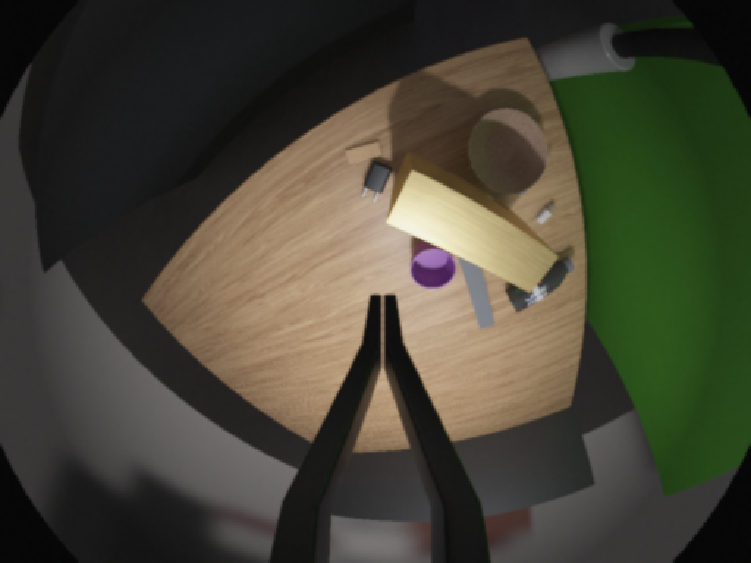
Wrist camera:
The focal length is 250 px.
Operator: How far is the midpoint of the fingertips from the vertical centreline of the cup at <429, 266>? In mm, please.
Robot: 146
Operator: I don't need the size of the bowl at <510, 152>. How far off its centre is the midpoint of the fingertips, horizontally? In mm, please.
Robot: 162
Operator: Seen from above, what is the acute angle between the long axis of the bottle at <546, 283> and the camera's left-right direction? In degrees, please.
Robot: 43
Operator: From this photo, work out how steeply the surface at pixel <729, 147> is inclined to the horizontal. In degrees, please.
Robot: 90
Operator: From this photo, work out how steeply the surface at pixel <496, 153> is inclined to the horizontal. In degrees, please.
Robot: 1
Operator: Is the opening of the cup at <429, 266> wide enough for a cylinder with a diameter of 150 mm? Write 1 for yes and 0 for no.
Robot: 0
